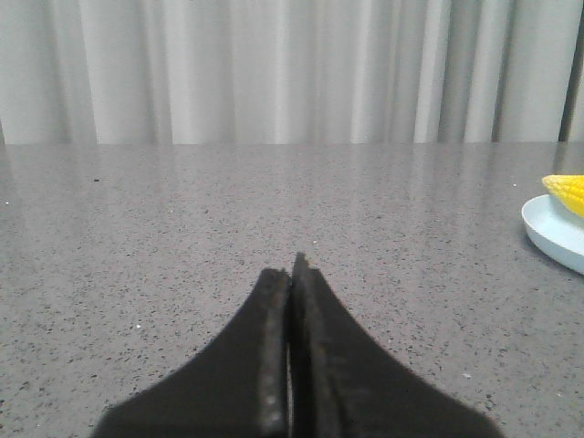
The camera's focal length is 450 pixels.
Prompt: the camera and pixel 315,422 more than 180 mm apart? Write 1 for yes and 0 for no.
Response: 0

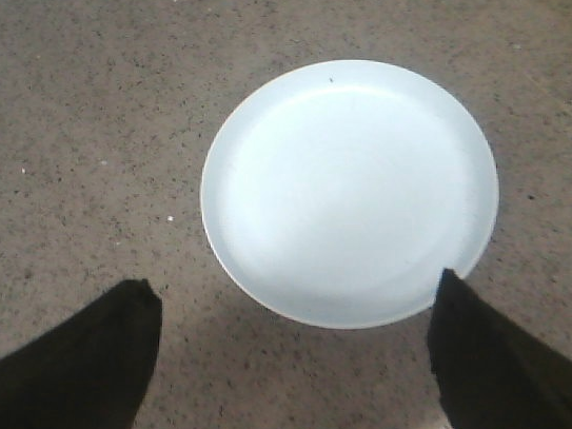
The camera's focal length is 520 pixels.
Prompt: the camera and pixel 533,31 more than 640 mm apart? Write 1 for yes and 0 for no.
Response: 0

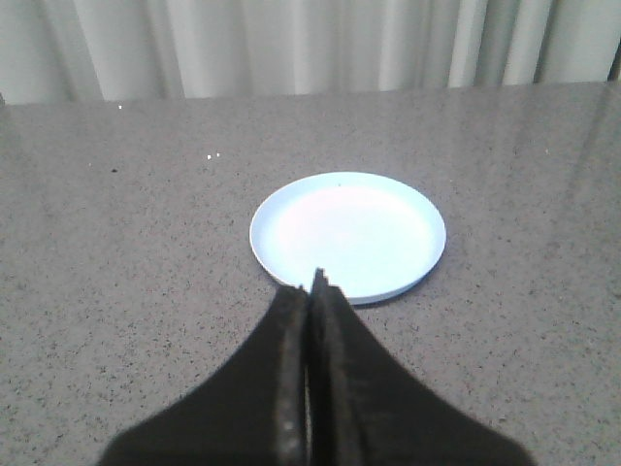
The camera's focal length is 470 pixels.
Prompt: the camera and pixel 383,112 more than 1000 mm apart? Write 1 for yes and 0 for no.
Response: 0

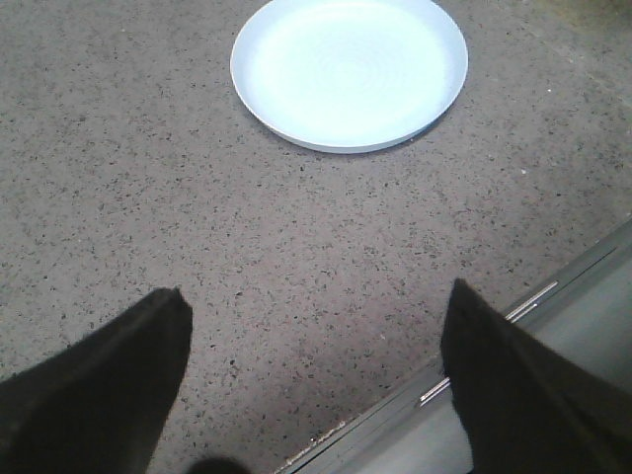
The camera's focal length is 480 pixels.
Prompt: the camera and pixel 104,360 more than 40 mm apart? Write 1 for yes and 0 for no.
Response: 1

